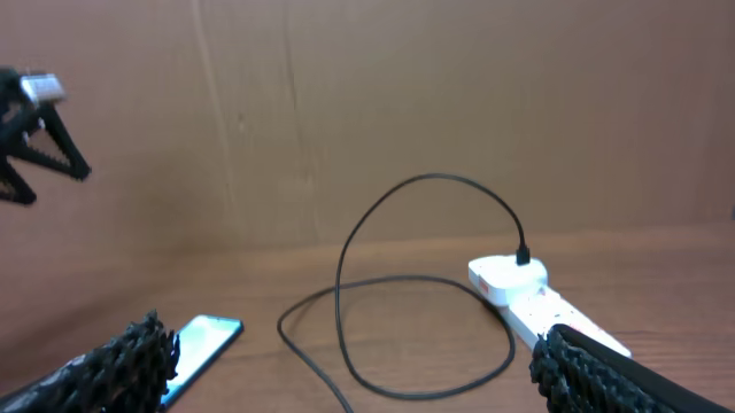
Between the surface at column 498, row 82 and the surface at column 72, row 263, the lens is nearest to the surface at column 498, row 82.
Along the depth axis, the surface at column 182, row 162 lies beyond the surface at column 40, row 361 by 8.0 inches.
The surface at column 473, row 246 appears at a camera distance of 23.4 inches.
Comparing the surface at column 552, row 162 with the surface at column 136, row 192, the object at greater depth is the surface at column 136, row 192.
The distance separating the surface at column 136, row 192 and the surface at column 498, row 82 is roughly 25.6 inches.
